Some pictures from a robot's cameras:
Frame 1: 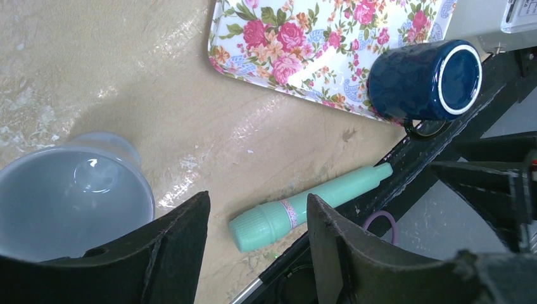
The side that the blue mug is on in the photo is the right.
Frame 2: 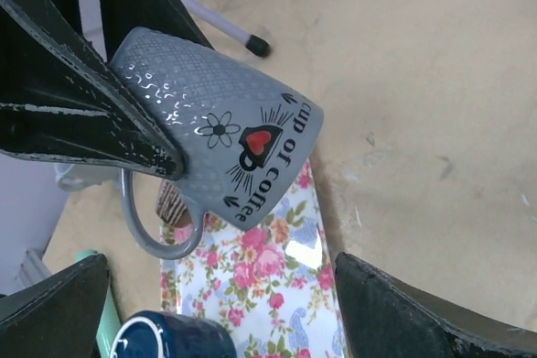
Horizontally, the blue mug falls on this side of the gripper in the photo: left
